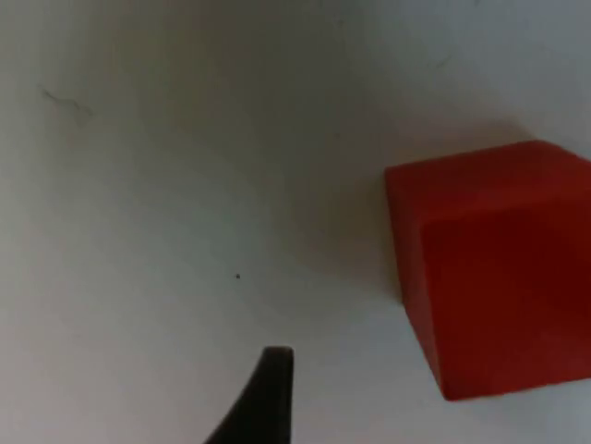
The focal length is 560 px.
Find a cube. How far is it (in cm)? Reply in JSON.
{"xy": [499, 268], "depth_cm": 13.8}
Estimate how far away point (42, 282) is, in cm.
19.7
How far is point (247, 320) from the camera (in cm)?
20.2
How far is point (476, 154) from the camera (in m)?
0.180
